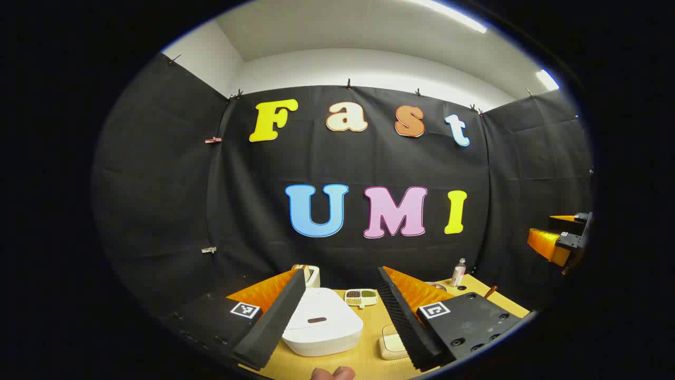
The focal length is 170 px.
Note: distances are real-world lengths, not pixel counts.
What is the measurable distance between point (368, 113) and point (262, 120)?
0.648 meters

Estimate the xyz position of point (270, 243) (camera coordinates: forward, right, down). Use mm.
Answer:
(853, -374, 319)

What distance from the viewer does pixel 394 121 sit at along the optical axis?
89.4 cm

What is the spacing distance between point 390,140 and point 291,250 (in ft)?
2.926

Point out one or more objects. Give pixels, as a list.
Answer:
- rice cooker [321,323]
- counter [369,359]

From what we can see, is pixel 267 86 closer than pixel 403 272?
No

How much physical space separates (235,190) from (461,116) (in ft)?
5.393

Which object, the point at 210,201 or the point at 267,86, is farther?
the point at 267,86

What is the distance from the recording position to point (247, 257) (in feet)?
2.752

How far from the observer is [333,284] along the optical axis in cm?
83.8

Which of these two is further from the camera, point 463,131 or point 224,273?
point 463,131

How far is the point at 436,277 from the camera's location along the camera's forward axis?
826mm

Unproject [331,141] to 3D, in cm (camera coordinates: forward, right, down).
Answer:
(89.1, -3.2, -31.9)

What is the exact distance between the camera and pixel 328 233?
2.820 ft

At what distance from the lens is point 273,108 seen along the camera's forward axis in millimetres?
890

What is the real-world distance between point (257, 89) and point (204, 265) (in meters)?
1.365

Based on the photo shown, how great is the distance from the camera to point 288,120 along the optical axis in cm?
88.9

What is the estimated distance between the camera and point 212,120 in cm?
76.5
